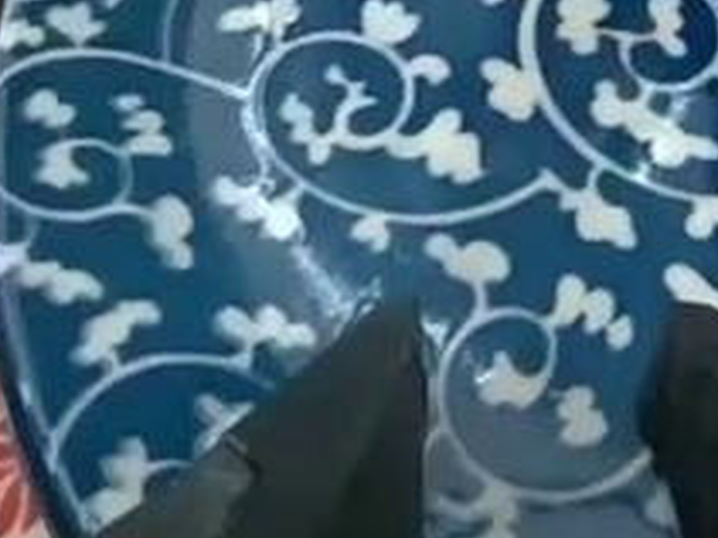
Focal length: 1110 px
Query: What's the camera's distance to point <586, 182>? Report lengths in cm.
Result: 12.6
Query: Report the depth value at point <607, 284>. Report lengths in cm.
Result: 12.0
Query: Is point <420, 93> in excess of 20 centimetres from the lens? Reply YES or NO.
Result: NO
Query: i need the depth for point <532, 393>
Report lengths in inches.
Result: 4.5
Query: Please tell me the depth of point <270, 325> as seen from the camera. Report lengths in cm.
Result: 12.0
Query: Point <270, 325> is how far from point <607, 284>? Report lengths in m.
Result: 0.037
